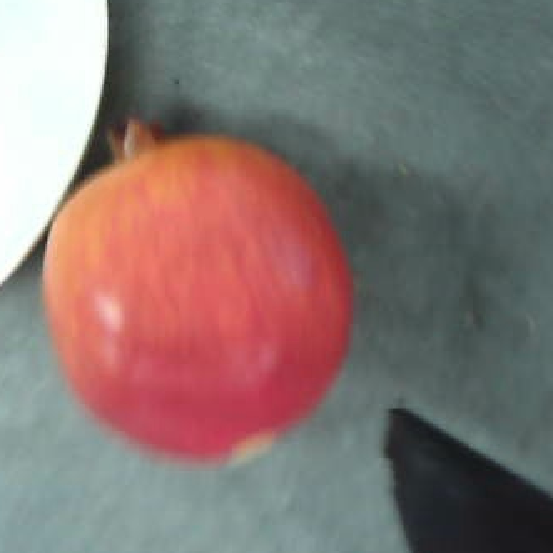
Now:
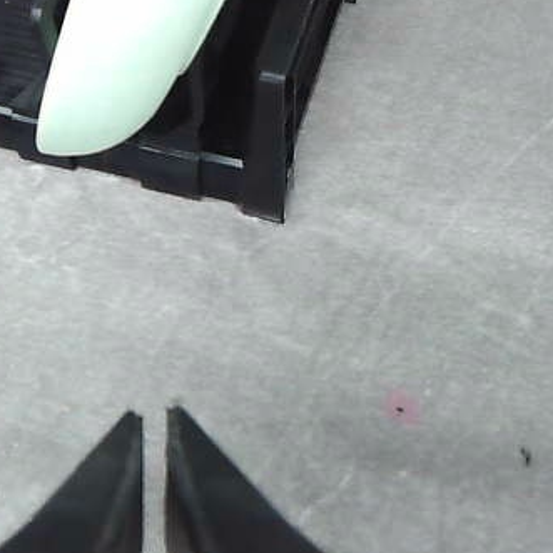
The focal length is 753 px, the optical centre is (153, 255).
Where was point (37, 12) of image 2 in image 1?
out of view
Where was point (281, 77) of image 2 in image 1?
out of view
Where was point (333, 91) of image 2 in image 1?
out of view
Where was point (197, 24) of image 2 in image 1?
out of view
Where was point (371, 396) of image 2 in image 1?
out of view
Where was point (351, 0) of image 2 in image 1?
out of view
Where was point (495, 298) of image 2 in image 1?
out of view
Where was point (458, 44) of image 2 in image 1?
out of view
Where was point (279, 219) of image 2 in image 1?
out of view
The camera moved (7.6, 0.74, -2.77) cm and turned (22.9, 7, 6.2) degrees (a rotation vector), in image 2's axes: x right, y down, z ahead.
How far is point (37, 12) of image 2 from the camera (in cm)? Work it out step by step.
Match in image 1: out of view, so can't triangulate
Depth ≈ 22.8 cm
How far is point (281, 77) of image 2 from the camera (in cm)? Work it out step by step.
Match in image 1: out of view, so can't triangulate
Depth ≈ 20.2 cm
